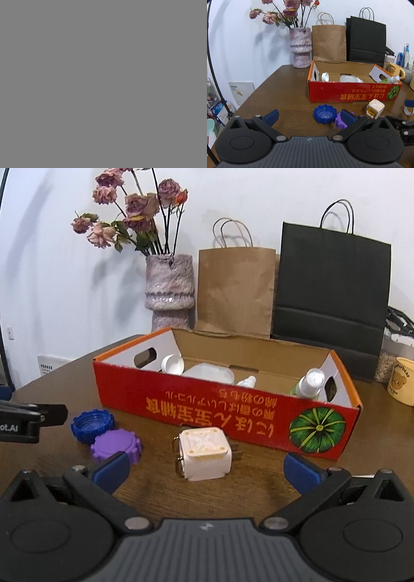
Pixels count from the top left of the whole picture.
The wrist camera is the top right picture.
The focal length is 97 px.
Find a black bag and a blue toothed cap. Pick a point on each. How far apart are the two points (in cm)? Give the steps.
Black bag: pixel (367, 41), depth ≈ 44.7 cm
Blue toothed cap: pixel (325, 114), depth ≈ 21.7 cm
Offset across the image ≈ 44.6 cm
Depth offset = 44.7 - 21.7 = 23.0 cm
Total distance = sqrt(offset across the image^2 + depth offset^2) = sqrt(44.6^2 + 23.0^2) = 50.2 cm
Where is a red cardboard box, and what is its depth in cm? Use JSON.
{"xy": [354, 92], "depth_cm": 24.9}
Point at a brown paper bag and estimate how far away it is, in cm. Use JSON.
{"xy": [328, 43], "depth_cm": 52.7}
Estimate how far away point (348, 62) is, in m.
0.432
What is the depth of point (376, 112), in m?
0.190
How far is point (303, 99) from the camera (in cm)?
30.0
